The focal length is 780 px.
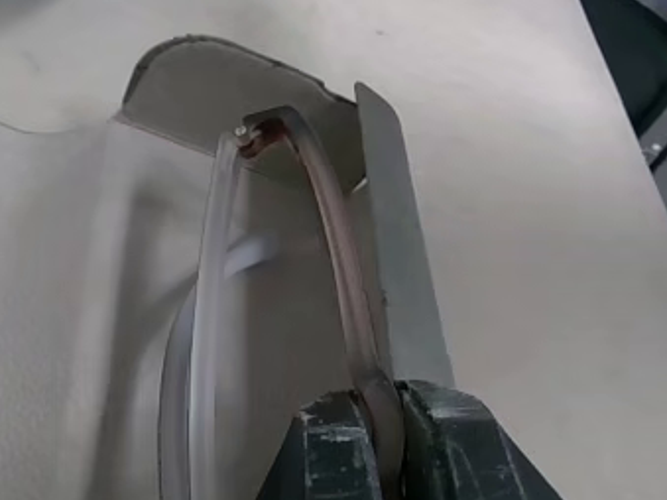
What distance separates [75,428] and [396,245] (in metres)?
0.057

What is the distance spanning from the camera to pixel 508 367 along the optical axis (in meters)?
0.167

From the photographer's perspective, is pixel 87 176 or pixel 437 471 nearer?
pixel 437 471

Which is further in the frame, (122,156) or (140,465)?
(122,156)

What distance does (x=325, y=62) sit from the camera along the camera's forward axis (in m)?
0.214

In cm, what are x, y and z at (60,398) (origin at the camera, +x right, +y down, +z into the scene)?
(-4.2, 2.3, 11.7)

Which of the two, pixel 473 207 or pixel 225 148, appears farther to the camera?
pixel 473 207

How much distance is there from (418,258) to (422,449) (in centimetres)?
5.1

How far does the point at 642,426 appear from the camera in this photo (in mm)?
172

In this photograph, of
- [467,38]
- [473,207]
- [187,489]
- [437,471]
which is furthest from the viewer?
[467,38]

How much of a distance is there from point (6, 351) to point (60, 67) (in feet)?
0.250

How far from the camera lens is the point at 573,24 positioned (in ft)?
0.966

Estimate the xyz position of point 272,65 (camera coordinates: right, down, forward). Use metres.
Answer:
(-0.011, -0.033, 0.145)

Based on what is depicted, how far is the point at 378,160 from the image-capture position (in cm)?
14.0

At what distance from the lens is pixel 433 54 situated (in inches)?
9.46

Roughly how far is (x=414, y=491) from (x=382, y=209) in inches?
2.45

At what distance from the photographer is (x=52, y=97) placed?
163mm

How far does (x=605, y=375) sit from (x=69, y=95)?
0.133 meters

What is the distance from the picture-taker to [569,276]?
196 mm

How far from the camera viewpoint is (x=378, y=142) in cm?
14.4

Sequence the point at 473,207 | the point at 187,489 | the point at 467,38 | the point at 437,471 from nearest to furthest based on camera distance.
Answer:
the point at 437,471
the point at 187,489
the point at 473,207
the point at 467,38

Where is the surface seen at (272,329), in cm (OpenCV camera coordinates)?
(-1.0, 1.3, 12.8)

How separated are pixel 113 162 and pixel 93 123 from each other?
0.46 inches
